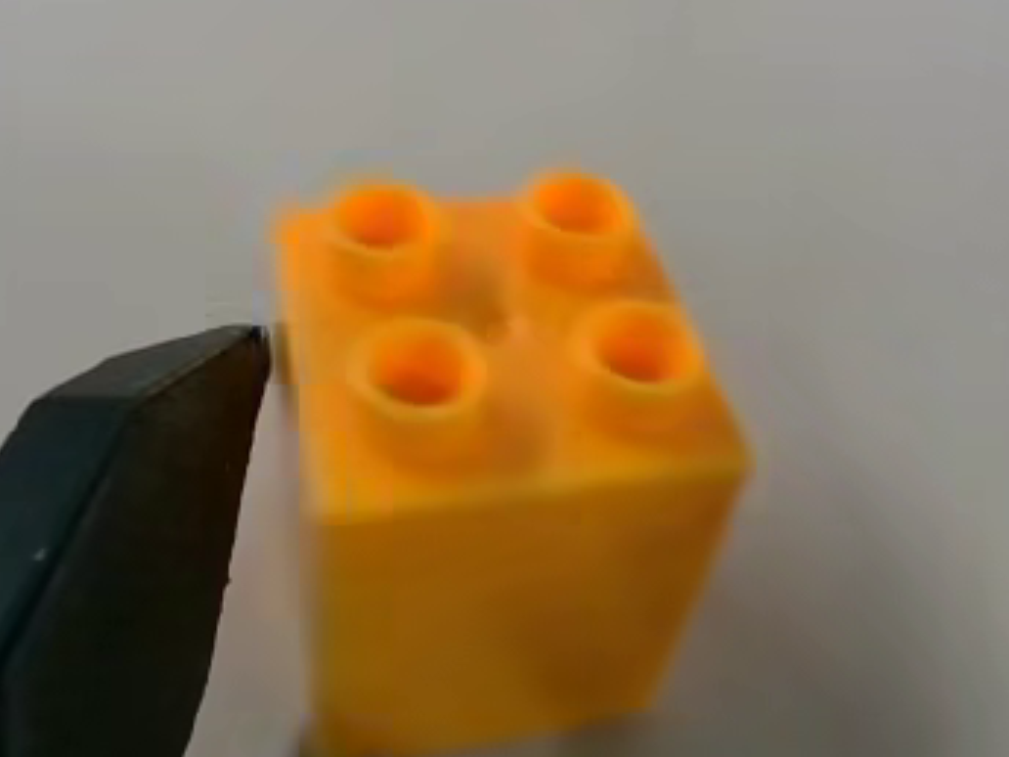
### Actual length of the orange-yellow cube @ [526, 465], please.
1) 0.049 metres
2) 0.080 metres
1

